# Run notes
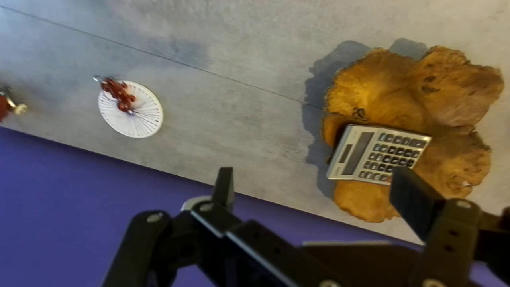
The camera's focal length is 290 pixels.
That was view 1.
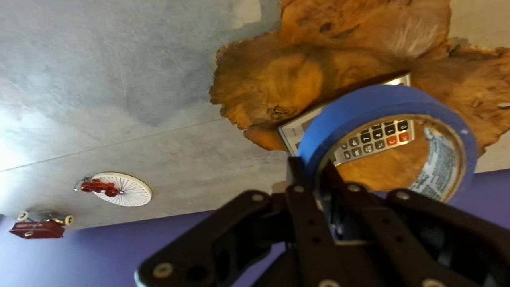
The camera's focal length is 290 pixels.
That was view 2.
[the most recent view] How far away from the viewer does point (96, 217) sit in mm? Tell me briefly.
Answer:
Roughly 623 mm.
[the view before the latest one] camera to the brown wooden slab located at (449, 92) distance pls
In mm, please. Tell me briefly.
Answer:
Maybe 394 mm.
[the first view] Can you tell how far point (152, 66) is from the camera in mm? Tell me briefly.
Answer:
Roughly 445 mm from the viewpoint.
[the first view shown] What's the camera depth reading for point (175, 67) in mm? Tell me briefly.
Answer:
Looks like 442 mm.
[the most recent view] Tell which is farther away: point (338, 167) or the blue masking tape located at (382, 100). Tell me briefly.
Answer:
The farther one is point (338, 167).
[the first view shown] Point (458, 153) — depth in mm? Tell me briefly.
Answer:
439 mm from the camera.
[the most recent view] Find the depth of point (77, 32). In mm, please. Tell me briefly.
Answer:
About 295 mm.
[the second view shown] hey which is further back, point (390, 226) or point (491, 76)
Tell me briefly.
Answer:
Point (491, 76) lies farther out.
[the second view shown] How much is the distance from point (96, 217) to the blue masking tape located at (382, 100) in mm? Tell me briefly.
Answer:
Around 652 mm, point to point.
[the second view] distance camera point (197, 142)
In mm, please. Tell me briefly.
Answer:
About 423 mm from the camera.
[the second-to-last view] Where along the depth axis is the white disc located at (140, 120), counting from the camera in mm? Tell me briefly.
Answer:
It's about 495 mm away.
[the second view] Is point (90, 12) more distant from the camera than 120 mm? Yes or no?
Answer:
Yes
